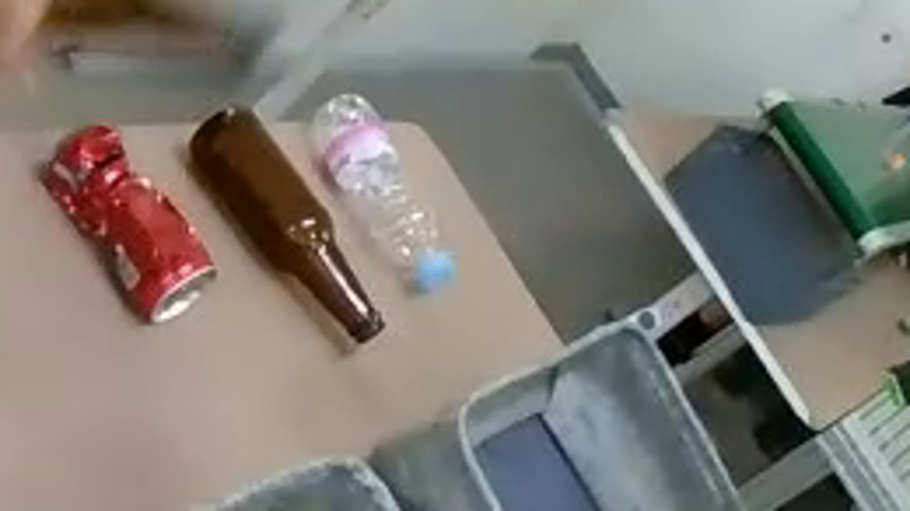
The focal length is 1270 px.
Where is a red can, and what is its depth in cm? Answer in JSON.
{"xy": [155, 250], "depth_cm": 75.2}
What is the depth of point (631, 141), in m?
1.924
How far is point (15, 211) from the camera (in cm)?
73.6
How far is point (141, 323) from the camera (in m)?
0.769
